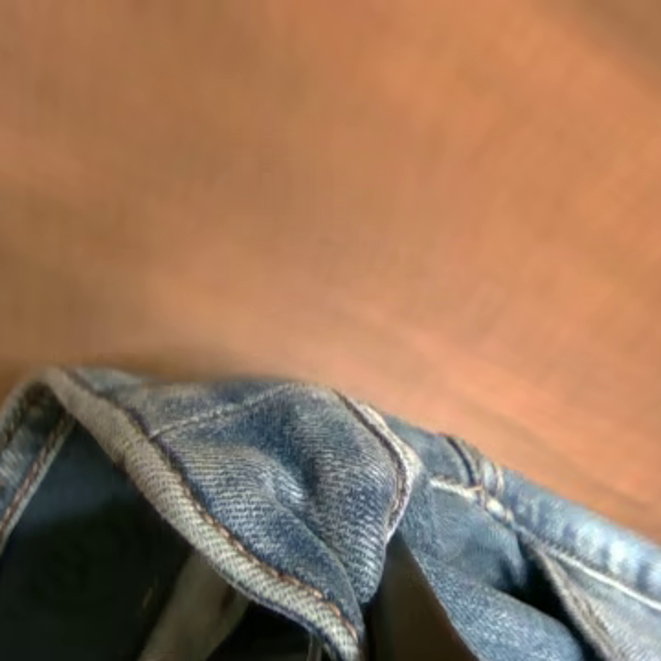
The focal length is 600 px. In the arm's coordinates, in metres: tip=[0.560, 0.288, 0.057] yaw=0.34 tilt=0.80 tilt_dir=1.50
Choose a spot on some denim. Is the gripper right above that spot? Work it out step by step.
Denim: at (553, 586)
Spot straight below the gripper: (255, 524)
Offset right in the image ≈ 0.080 m
Offset up in the image ≈ -0.017 m
Image right, in the arm's axes = (cos(yaw), sin(yaw)) = (cos(0.34), sin(0.34)) = (0.943, 0.333)
Image up, in the arm's axes = (-sin(yaw), cos(yaw)) = (-0.333, 0.943)
Move = offset right × image right + offset up × image up = 0.080 × (0.943, 0.333) + (-0.017) × (-0.333, 0.943) = (0.081, 0.011) m
Goal = tip + move = (0.560, 0.288) + (0.081, 0.011) = (0.641, 0.299) m
Length of the move = √(0.081² + 0.011²) = 0.082 m
Lined up (within 0.02 m)? 0.082 ≥ 0.02, so no
